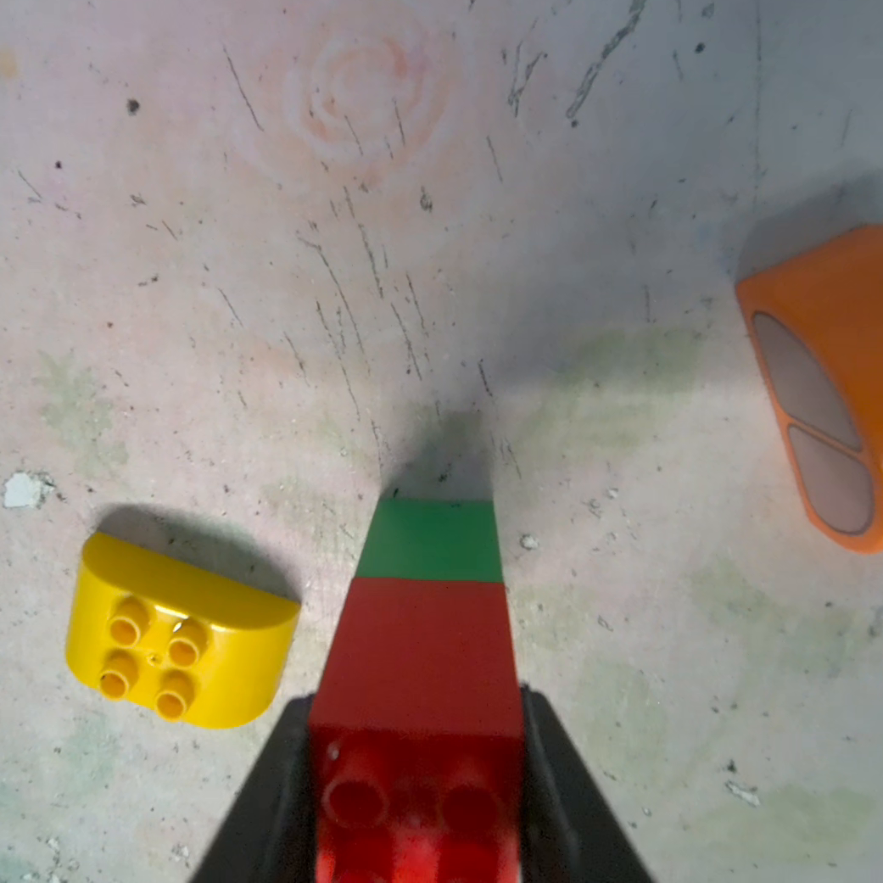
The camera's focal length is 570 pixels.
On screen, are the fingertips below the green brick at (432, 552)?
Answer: Yes.
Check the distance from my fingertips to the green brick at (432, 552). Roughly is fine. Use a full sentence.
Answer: From the fingertips, the distance to the green brick at (432, 552) comes to 0.04 m.
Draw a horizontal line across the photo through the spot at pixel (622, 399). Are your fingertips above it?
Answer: No.
